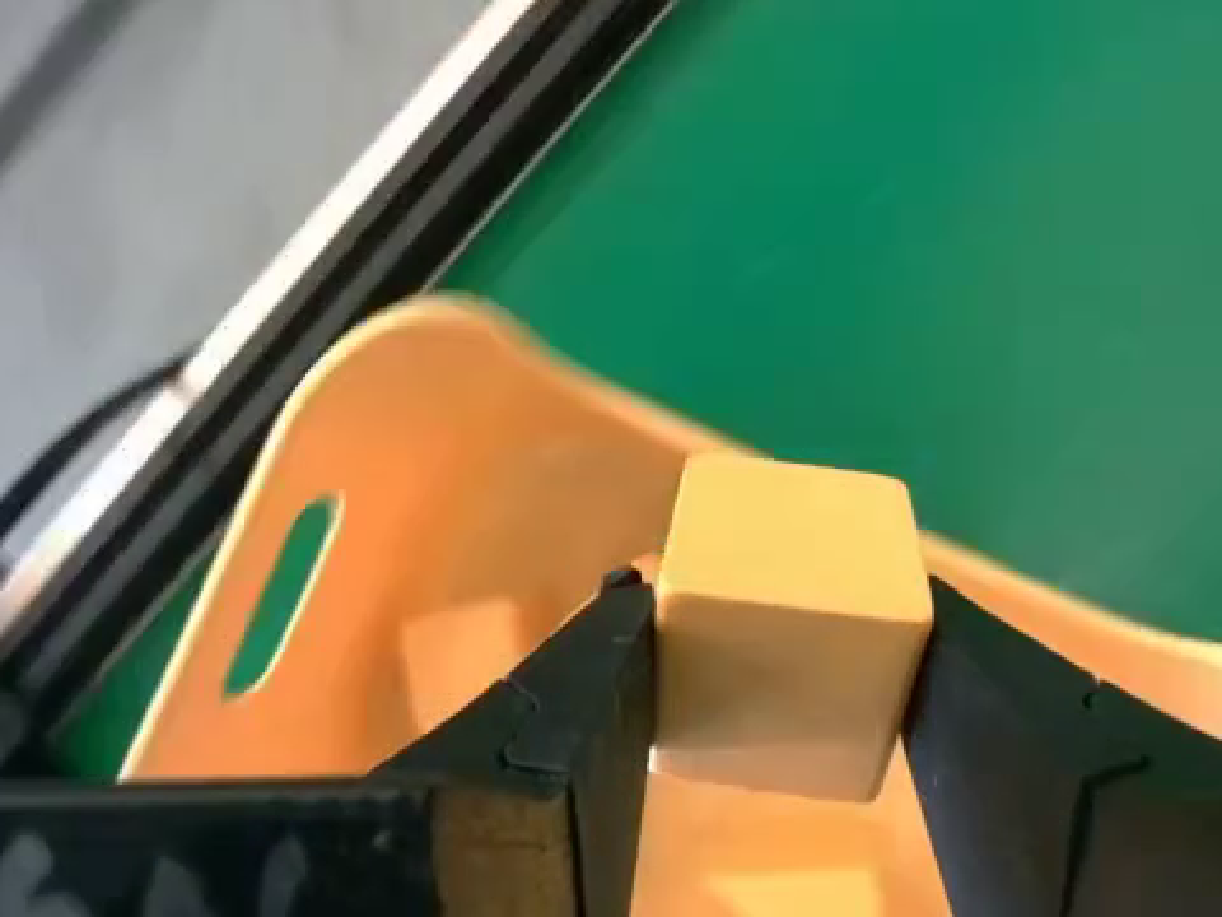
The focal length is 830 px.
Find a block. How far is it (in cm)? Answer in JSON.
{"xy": [787, 625], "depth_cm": 8.6}
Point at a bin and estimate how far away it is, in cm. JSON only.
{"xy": [411, 551], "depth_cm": 20.2}
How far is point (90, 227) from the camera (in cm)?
118.0
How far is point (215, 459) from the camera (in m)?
0.24
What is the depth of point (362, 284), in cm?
23.3
